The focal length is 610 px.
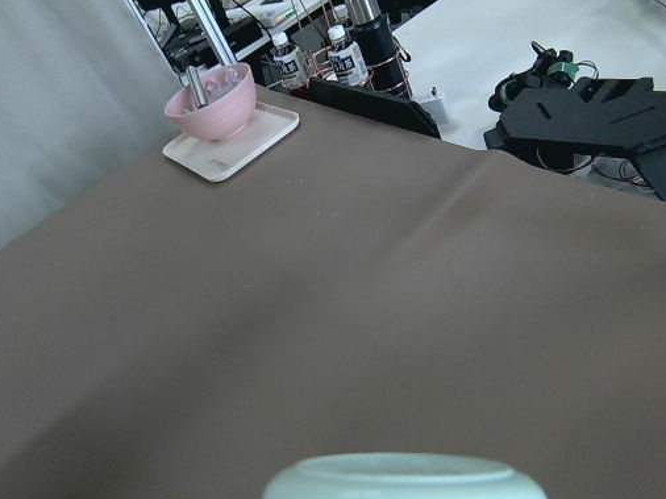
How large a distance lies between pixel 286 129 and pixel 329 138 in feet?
0.409

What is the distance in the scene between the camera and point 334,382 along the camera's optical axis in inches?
25.52

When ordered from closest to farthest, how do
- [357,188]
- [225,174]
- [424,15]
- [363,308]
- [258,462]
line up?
[258,462], [363,308], [357,188], [225,174], [424,15]

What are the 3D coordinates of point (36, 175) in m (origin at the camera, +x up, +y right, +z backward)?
(0.219, -0.882, -1.819)

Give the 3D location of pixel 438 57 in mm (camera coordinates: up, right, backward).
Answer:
(434, 239, -1371)

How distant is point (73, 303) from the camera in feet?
3.307

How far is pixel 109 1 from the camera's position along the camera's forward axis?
1.808 m

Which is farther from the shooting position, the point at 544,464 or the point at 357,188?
the point at 357,188

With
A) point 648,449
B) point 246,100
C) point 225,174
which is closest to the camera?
point 648,449

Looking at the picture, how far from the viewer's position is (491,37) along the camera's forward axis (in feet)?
4.401

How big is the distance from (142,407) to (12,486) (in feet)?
0.583

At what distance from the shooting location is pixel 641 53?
1.047 m

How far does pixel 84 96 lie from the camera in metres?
1.837

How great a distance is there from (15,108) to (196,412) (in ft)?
4.638

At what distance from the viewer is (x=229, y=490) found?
23.48 inches

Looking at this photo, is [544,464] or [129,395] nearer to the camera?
[544,464]

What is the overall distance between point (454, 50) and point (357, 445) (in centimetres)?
104.1

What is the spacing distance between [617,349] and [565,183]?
10.24 inches

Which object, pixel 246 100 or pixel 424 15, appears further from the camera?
pixel 424 15

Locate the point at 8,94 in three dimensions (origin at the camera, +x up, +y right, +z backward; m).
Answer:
(0.438, -0.914, -1.722)

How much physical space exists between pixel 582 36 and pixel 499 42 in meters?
0.179

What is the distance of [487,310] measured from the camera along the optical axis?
0.638m

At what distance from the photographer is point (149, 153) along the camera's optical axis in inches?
54.71
